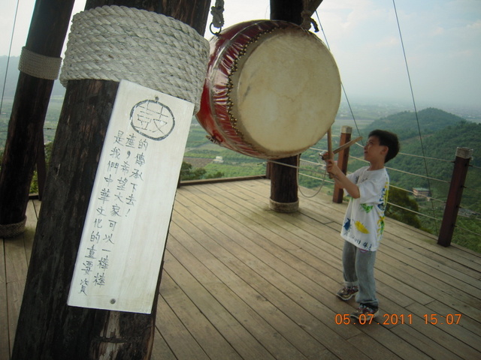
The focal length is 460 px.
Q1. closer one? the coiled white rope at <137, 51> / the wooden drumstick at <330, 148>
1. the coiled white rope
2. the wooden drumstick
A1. 1.

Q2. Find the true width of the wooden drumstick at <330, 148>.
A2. 2.5 cm.

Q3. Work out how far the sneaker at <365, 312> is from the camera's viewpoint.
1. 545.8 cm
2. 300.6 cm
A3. 2.

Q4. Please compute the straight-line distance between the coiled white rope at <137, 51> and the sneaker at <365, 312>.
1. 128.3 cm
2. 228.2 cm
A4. 2.

